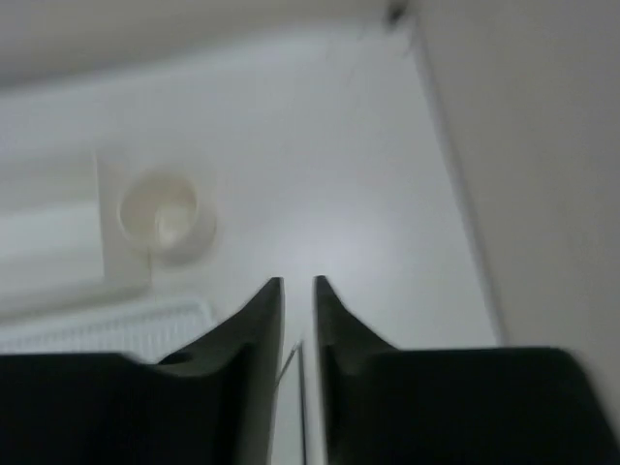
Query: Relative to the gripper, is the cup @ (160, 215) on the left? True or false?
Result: True.
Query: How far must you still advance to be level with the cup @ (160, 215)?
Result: The forward distance from the fingertips along the tool axis to the cup @ (160, 215) is 204 millimetres.
